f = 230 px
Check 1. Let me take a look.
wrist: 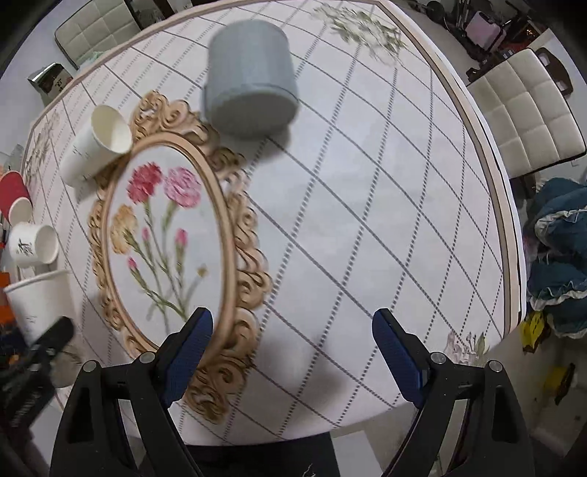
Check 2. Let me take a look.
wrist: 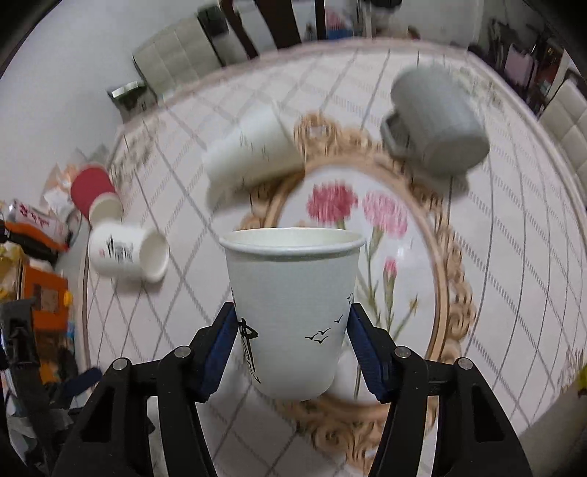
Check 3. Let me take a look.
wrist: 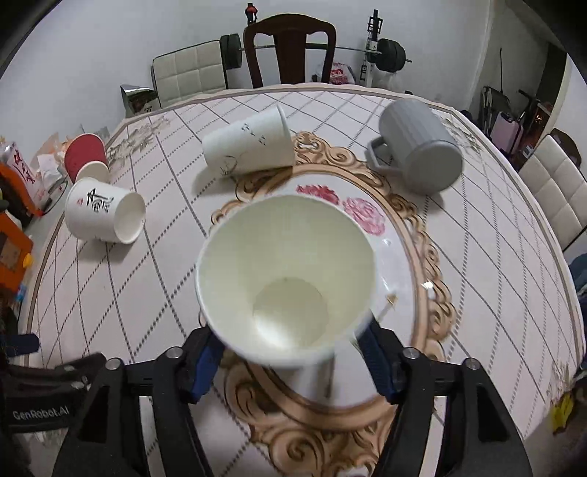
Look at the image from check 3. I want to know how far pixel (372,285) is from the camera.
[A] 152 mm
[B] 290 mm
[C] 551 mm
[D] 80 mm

D

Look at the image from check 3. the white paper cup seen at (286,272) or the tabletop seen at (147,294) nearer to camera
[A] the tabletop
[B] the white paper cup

B

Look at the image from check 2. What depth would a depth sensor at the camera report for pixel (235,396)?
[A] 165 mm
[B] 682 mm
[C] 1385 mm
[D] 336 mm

A

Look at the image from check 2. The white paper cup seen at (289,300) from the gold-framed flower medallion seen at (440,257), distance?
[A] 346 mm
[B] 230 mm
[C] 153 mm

C

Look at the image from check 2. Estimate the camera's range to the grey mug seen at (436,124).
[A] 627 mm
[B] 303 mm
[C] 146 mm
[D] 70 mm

C

